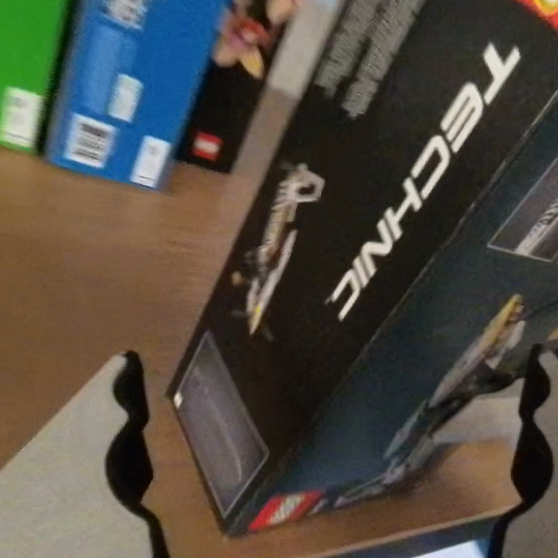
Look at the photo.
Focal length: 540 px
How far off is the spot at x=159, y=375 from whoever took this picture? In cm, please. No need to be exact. 31cm.
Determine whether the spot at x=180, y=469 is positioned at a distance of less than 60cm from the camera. Yes.
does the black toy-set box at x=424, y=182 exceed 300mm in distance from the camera No.
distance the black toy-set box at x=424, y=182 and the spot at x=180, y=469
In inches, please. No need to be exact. 7in.
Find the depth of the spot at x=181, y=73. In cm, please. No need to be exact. 40cm.
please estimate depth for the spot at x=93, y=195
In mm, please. 413mm.
